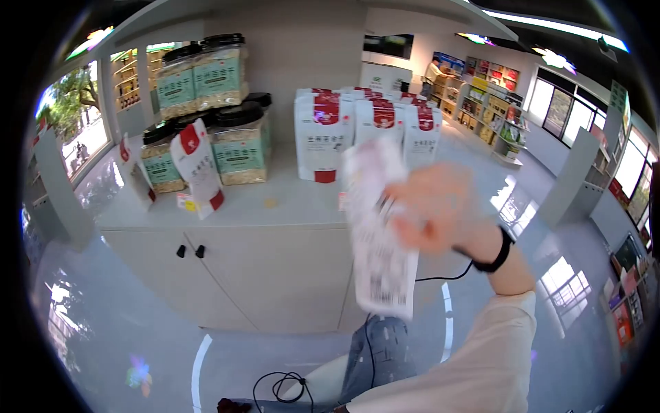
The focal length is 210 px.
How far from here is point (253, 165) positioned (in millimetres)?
446

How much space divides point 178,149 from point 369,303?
38.7 cm

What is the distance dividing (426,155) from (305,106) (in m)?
0.339

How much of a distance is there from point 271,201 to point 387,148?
0.974 feet

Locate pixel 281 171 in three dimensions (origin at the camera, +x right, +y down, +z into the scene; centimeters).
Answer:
(-17.0, -10.6, 53.8)

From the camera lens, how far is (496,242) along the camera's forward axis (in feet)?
0.650

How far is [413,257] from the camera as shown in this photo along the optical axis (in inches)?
8.00

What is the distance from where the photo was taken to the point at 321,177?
501mm

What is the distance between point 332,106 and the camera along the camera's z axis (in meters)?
0.422

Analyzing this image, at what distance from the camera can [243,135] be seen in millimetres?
400

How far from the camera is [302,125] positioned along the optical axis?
0.428 metres

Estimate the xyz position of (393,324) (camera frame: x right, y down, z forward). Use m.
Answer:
(0.170, 0.400, 0.655)

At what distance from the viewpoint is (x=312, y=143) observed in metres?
0.452

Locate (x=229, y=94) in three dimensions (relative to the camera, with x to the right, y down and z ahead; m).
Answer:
(-0.267, -0.267, 0.377)

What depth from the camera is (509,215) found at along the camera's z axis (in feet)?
15.933

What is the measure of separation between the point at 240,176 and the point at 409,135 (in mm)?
422
